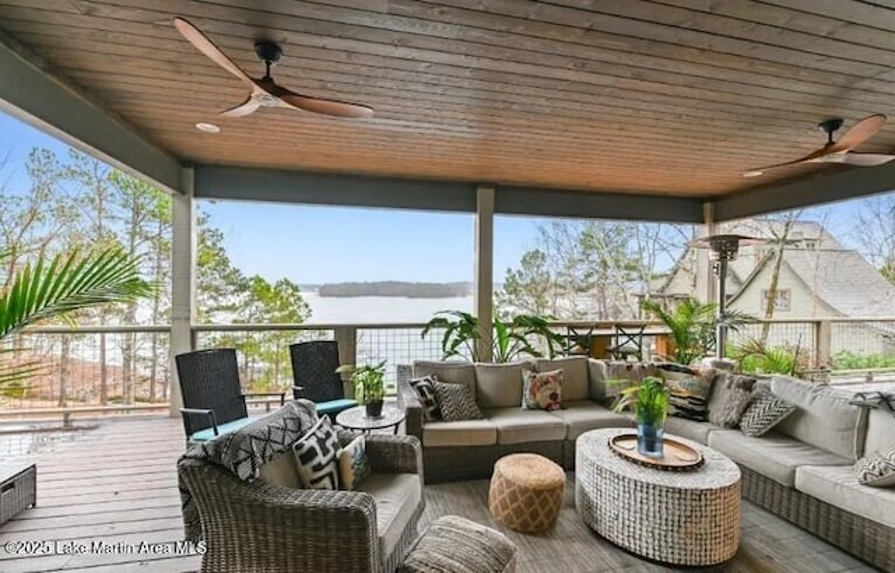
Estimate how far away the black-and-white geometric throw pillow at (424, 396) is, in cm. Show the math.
Edge pixels: (422, 377), (432, 421)
Actual span ≈ 35.9 cm
Span in pixels = √((432 − 422)² + (421 − 377)²) = 45 px
Focal length ≈ 430 px
Distance = focal length × actual span ÷ span in pixels = 430 × 35.9 ÷ 45 = 343.0 cm
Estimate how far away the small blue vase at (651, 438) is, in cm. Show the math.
Edge pixels: (650, 423), (650, 457)
Actual span ≈ 20.5 cm
Span in pixels = 457 − 423 = 34 px
Distance = focal length × actual span ÷ span in pixels = 430 × 20.5 ÷ 34 = 259.3 cm
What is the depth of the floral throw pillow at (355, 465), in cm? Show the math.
Edge pixels: (350, 441), (355, 489)
Actual span ≈ 25.1 cm
Span in pixels = √((355 − 350)² + (489 − 441)²) = 48 px
Distance = focal length × actual span ÷ span in pixels = 430 × 25.1 ÷ 48 = 224.9 cm
